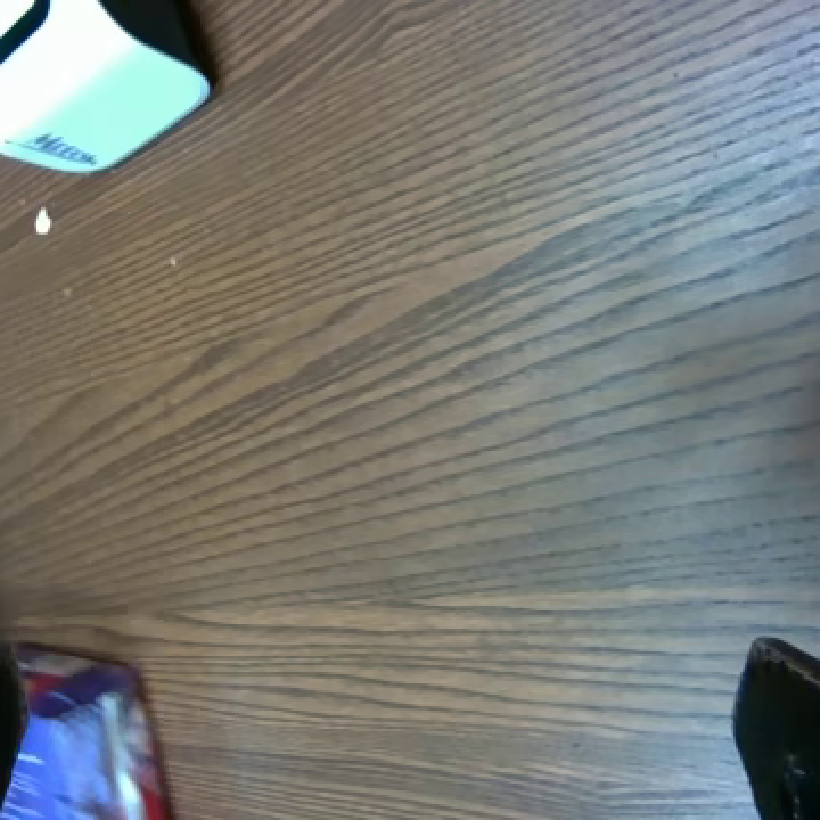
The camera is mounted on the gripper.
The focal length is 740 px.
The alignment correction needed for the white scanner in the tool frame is 4 inches left and 3 inches up.
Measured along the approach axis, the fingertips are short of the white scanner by 8 inches.
